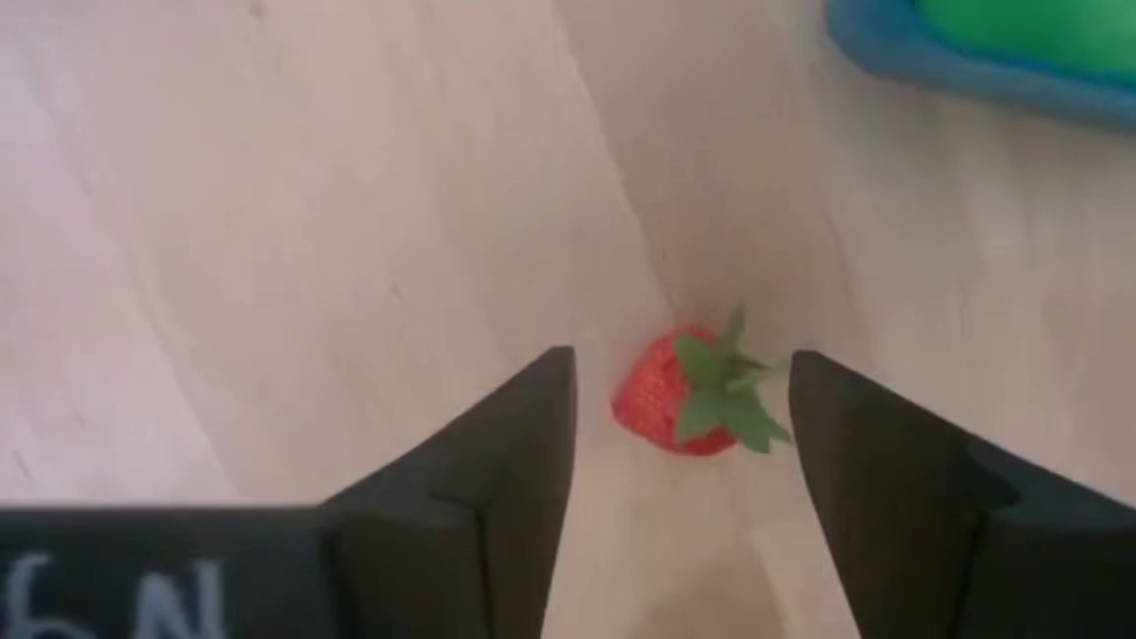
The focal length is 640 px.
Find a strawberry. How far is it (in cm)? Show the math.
Pixel: (685, 403)
Edges: (621, 423), (761, 378)
Size in pixels = sqrt((761 - 621)^2 + (423 - 378)^2) = 147 px
Real size: about 4.1 cm
Depth = focal length * real size / size in pixels = 640 * 4.1 / 147 = 17.9 cm
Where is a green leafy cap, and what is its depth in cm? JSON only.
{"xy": [724, 373], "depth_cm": 17.2}
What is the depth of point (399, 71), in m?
0.168
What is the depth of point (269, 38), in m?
0.168
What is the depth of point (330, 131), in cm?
17.1
